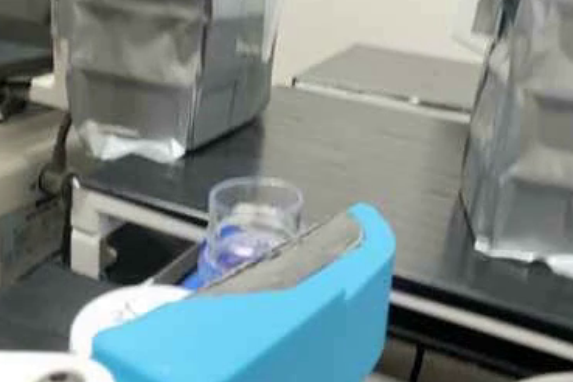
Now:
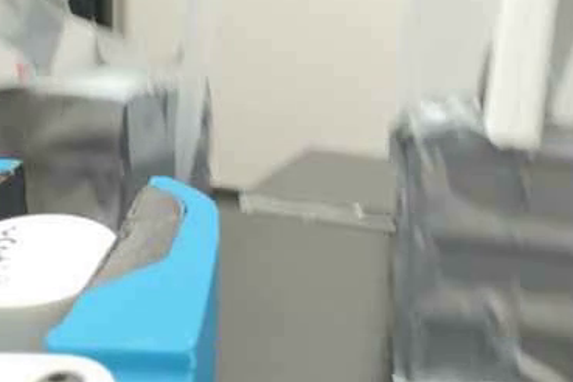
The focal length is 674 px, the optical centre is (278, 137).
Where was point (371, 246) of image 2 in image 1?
[433, 132]
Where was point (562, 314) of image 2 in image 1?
out of view
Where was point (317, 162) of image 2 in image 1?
[367, 57]
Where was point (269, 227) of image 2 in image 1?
[328, 106]
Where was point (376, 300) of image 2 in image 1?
[444, 173]
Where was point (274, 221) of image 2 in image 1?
[332, 101]
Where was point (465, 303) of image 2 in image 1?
[557, 164]
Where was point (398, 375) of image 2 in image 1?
[481, 237]
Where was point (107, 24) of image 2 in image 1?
out of view
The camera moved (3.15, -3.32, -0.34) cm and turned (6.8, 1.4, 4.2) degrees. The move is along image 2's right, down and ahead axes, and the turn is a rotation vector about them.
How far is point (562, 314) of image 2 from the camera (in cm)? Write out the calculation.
Match in image 1: out of view, so can't triangulate
Depth ≈ 27.7 cm
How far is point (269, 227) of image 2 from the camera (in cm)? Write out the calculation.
Match in image 1: (328, 106)
Lens distortion: small
Without the rotation = (328, 106) rotated by (-6.8, -1.4, -4.2) degrees = (312, 183)
Shift in y = 183 − 227 = -44 px
Pixels from centre = 183 − 137 = 46 px
Depth = (focal length × move down − pixels from centre × move ahead) / shift = (674 × (-3.32) − 46 × (-0.34)) / (-44) = (-2237.68 − (-15.64)) / (-44) = -2222.04 / (-44) = 50.5 cm
